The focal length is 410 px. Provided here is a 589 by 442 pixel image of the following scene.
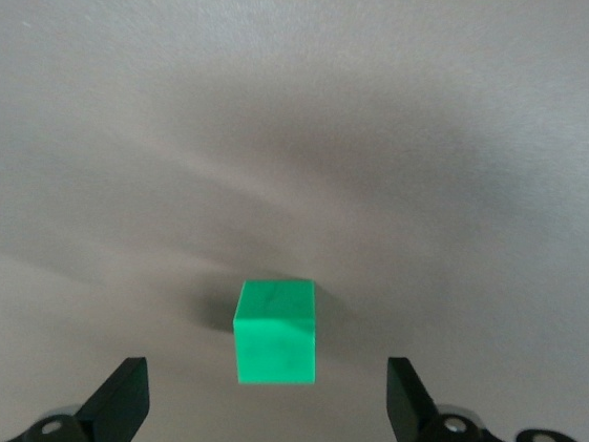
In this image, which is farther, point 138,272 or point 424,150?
point 138,272

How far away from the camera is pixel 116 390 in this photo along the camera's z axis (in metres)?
0.124

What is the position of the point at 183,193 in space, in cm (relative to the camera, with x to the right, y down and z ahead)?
(-4.7, -1.2, 17.3)

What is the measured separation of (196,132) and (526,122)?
0.424ft

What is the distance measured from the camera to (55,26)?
0.155m

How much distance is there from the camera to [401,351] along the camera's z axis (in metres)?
0.195

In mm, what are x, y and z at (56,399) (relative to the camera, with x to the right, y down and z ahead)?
(-129, 97, 216)

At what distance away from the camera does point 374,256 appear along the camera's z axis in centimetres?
17.8

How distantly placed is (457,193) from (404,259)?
0.036 m

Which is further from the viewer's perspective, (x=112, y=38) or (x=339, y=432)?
(x=339, y=432)

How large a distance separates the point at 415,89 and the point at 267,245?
0.087 meters

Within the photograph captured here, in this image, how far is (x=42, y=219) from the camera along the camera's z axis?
0.180 meters

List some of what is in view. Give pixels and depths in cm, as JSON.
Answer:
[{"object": "green cube", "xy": [277, 329], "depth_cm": 15.7}]

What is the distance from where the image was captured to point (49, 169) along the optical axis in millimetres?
173

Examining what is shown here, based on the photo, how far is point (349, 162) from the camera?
0.165 m

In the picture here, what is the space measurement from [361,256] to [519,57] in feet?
0.319

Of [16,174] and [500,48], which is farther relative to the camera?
[16,174]

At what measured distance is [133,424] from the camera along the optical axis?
136mm
